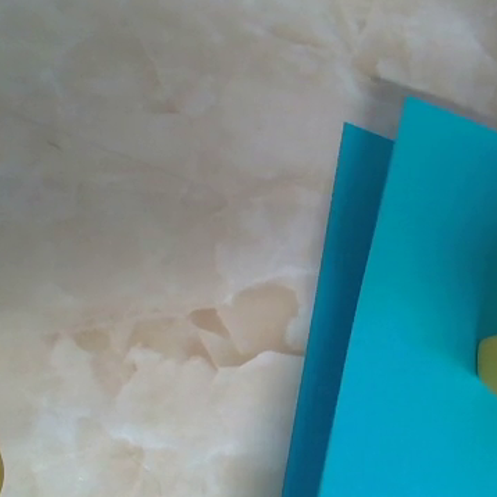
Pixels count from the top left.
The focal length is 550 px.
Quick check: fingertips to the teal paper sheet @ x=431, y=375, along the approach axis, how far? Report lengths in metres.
About 0.085 m
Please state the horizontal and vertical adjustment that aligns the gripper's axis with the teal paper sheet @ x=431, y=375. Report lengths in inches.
Right: 2.2 in / down: 2.0 in
